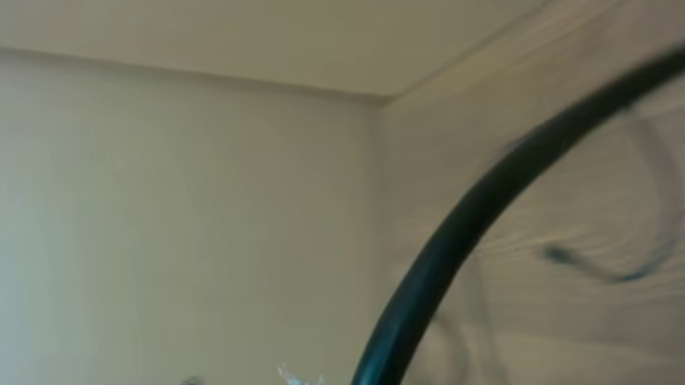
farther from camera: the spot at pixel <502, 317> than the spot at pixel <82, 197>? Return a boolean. False
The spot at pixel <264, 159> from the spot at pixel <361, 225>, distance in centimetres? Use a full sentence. The distance separating the spot at pixel <264, 159> and the spot at pixel <361, 225> is roughly 20.8 centimeters.
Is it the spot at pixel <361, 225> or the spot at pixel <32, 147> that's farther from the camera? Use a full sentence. Between the spot at pixel <361, 225> and the spot at pixel <32, 147>, the more distant from the lens is the spot at pixel <361, 225>.
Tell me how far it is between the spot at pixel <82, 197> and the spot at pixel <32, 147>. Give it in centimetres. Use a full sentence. distance from the spot at pixel <82, 197> to the spot at pixel <32, 147> is roughly 10.3 centimeters
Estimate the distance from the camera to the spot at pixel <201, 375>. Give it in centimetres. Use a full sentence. The spot at pixel <201, 375> has a depth from the camera of 87.1 centimeters.
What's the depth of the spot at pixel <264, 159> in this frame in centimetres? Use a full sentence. The distance between the lens and the spot at pixel <264, 159> is 96.6 centimeters.
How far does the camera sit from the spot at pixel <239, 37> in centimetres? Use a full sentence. In camera coordinates, the spot at pixel <239, 37> has a depth of 75.4 centimeters.
